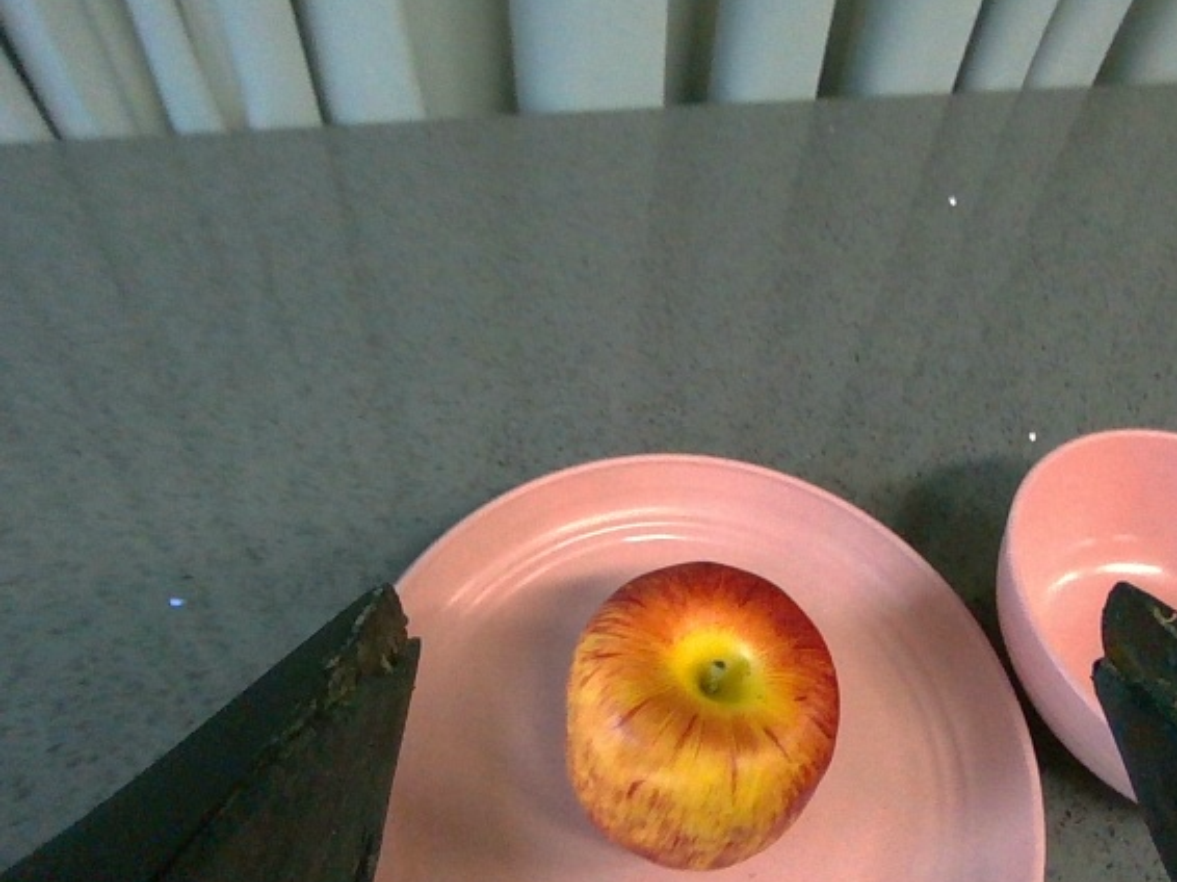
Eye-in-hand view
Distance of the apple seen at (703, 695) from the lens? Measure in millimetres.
About 196mm.
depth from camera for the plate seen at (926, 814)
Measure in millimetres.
About 241mm.
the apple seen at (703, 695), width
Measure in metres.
About 0.066m.
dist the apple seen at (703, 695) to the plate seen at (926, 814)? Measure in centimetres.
About 9.6cm.
